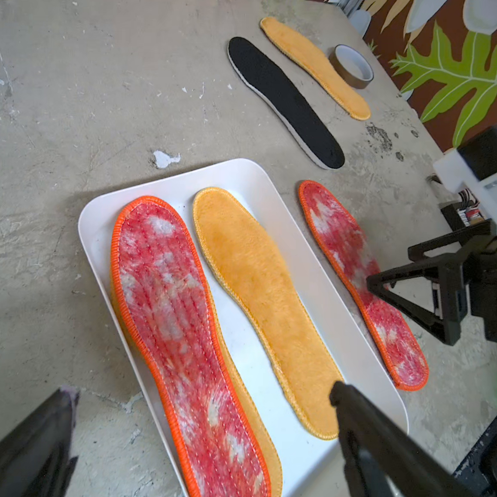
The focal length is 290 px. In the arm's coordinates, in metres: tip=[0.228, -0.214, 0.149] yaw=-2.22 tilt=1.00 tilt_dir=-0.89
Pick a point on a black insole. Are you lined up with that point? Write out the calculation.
Black insole: pixel (283, 100)
Going straight down, the gripper lands at: (143, 404)
Gap right in the picture ≈ 0.157 m
Gap up in the picture ≈ 0.361 m
Picture right, in the arm's axes = (cos(yaw), sin(yaw)) = (cos(-2.22), sin(-2.22)) = (-0.605, -0.797)
Picture up, in the arm's axes = (-sin(yaw), cos(yaw)) = (0.797, -0.605)
Move = gap right × picture right + gap up × picture up = 0.157 × (-0.605, -0.797) + 0.361 × (0.797, -0.605) = (0.193, -0.344) m
Goal = tip + move = (0.228, -0.214) + (0.193, -0.344) = (0.421, -0.558) m
Length of the move = √(0.193² + (-0.344)²) = 0.394 m
Lined up (within 0.02 m)? 0.394 ≥ 0.02, so no
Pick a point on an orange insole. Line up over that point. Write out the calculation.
Orange insole: pixel (260, 291)
Going straight down, the gripper lands at: (143, 404)
Gap right in the picture ≈ 0.096 m
Gap up in the picture ≈ 0.087 m
Picture right, in the arm's axes = (cos(yaw), sin(yaw)) = (cos(-2.22), sin(-2.22)) = (-0.605, -0.797)
Picture up, in the arm's axes = (-sin(yaw), cos(yaw)) = (0.797, -0.605)
Move = gap right × picture right + gap up × picture up = 0.096 × (-0.605, -0.797) + 0.087 × (0.797, -0.605) = (0.011, -0.129) m
Goal = tip + move = (0.228, -0.214) + (0.011, -0.129) = (0.239, -0.343) m
Length of the move = √(0.011² + (-0.129)²) = 0.129 m
Lined up already (within 0.02 m)? 0.129 ≥ 0.02, so no
